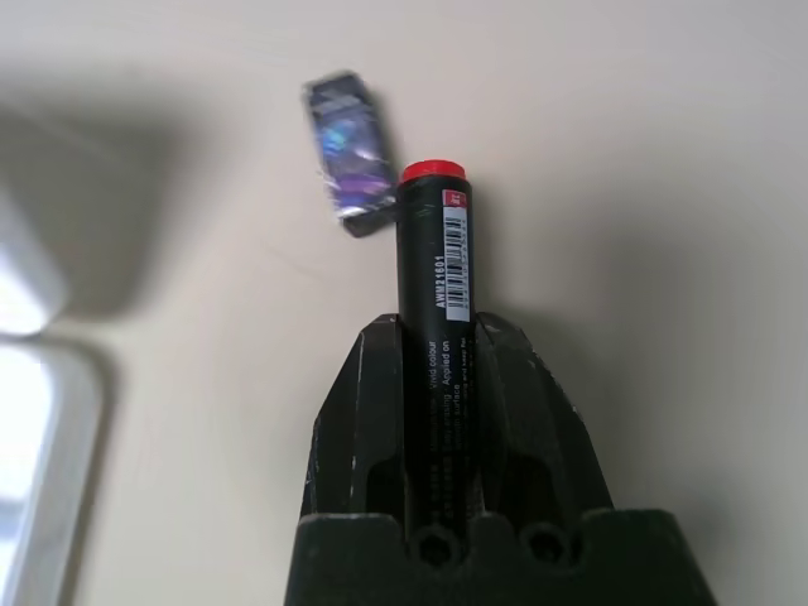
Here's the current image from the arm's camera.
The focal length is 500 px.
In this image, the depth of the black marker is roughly 4.5 inches.
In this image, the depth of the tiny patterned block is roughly 5.3 inches.
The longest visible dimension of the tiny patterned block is 1.8 inches.
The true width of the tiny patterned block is 0.8 inches.
